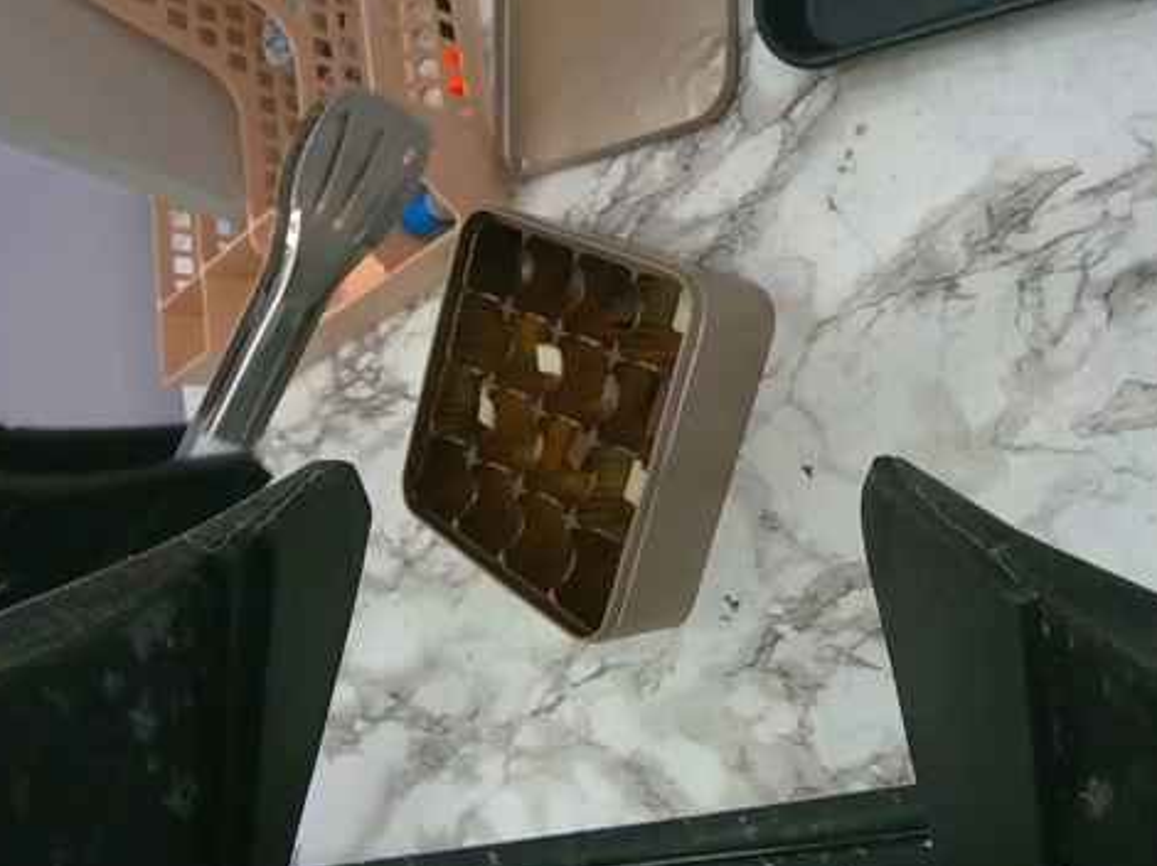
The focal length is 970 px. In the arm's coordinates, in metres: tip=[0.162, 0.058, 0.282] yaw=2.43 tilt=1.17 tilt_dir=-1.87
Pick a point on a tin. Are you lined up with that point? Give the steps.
Tin: at (715, 402)
Going straight down, the gripper lands at: (1152, 480)
Gap right in the image ≈ -0.176 m
Gap up in the image ≈ 0.040 m
Image right, in the arm's axes = (cos(yaw), sin(yaw)) = (cos(2.43), sin(2.43)) = (-0.757, 0.653)
Image up, in the arm's axes = (-sin(yaw), cos(yaw)) = (-0.653, -0.757)
Move = gap right · image right + gap up · image up = -0.176 · (-0.757, 0.653) + 0.040 · (-0.653, -0.757) = (0.107, -0.145) m
New position = tip + move = (0.162, 0.058) + (0.107, -0.145) = (0.269, -0.087) m
Length of the move = √(0.107² + (-0.145)²) = 0.180 m
Lined up (within 0.02 m)? 0.180 ≥ 0.02, so no
